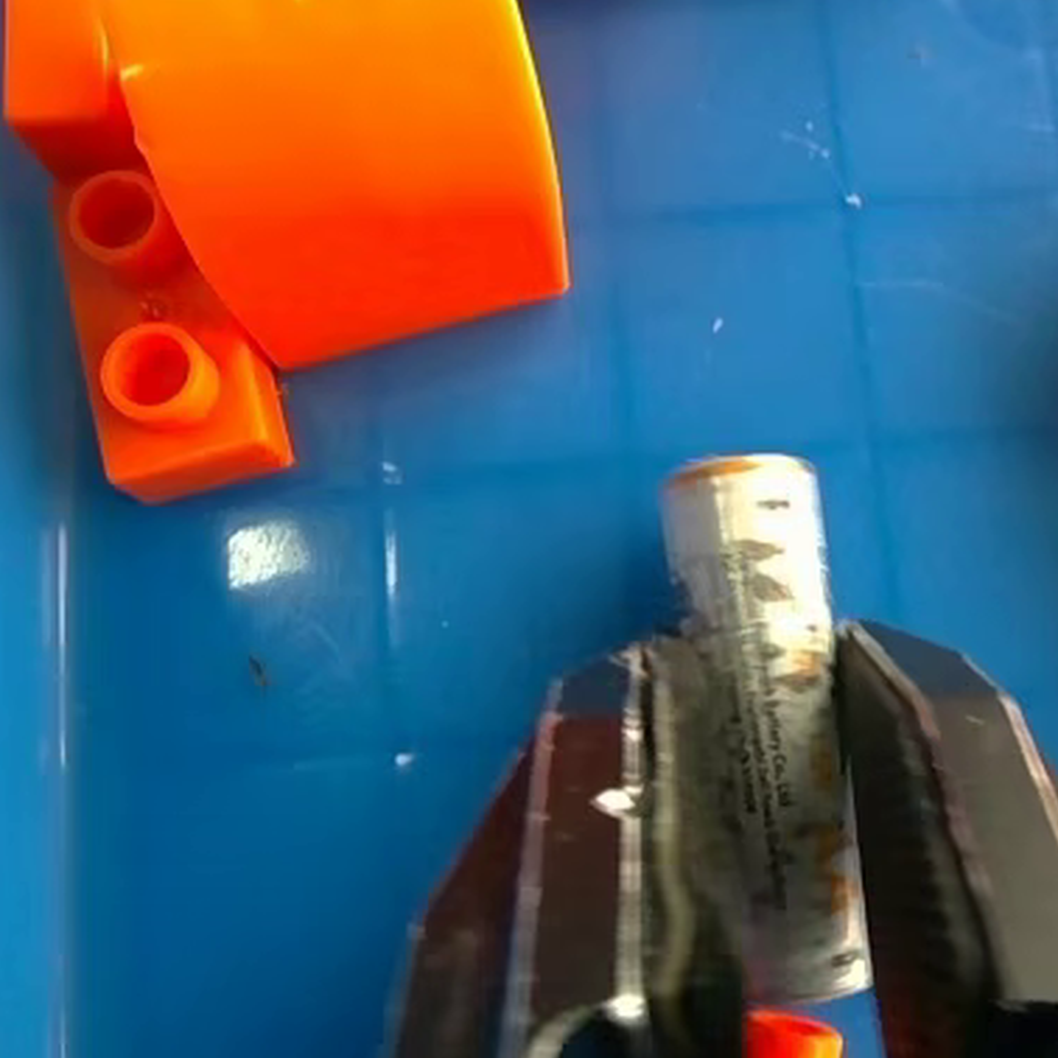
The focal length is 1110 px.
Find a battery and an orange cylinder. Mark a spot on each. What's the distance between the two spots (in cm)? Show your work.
Battery: at (754, 594), depth ≈ 9.5 cm
Orange cylinder: at (331, 107), depth ≈ 8.6 cm
Difference in the image plane ≈ 5.1 cm
Depth difference = 9.5 − 8.6 = 0.9 cm
Straight-line distance = √(difference in the image plane² + depth difference²) = √(5.1² + 0.9²) = 5.2 cm
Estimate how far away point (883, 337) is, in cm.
11.7
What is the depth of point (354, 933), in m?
0.105
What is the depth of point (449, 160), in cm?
9.0
